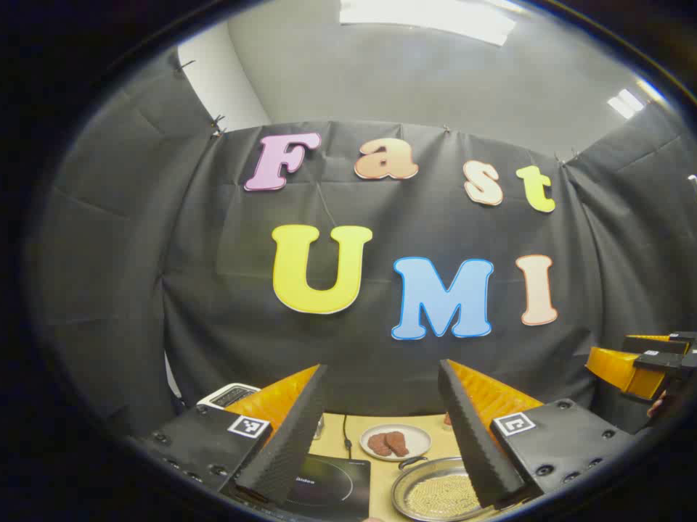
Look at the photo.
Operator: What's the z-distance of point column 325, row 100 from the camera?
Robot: 201.0 cm
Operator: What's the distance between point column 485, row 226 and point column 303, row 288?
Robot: 73.2 cm
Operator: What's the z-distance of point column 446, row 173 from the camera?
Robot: 87.9 cm
